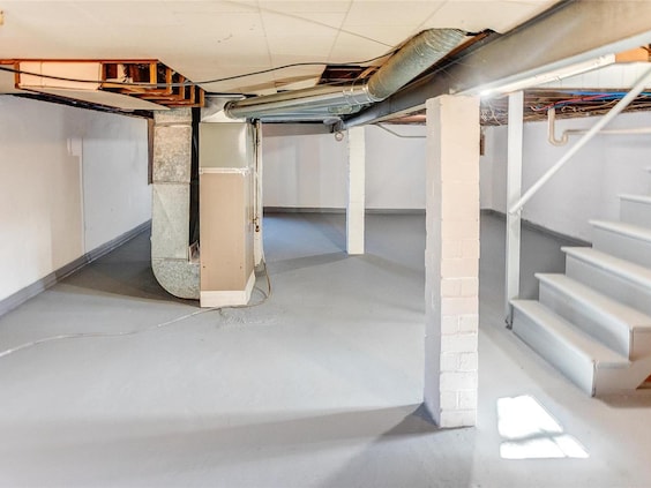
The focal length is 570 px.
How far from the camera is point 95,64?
2935 millimetres

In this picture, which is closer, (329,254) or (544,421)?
(544,421)

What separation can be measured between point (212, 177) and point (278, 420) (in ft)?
8.36

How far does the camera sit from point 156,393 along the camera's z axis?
3.04 meters

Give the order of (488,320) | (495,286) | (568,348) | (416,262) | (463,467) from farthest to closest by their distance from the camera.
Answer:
(416,262), (495,286), (488,320), (568,348), (463,467)

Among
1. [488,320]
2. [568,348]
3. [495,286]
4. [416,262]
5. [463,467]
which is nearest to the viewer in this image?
[463,467]

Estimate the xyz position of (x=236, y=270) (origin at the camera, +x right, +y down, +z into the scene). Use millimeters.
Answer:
(-764, 226, 4841)

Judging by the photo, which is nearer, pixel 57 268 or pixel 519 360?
pixel 519 360

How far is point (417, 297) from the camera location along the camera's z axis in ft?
16.8

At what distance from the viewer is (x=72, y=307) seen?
4.73m

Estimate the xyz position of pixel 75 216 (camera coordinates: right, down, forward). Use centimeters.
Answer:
(-266, -30, 601)

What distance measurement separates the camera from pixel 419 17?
1912 mm

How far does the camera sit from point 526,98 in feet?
14.6

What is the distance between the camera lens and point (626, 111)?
19.6ft

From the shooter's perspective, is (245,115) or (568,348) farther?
(245,115)

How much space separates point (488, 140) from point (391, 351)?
8.25 metres

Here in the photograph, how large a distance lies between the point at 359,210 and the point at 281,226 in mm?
2527

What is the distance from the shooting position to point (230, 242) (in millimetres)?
4824

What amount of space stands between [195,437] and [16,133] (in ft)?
11.1

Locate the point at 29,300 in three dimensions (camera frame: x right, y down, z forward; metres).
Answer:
(-2.57, 0.49, 4.88)

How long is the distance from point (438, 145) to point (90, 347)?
2.65m

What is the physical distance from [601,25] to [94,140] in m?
6.22

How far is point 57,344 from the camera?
3.84 m
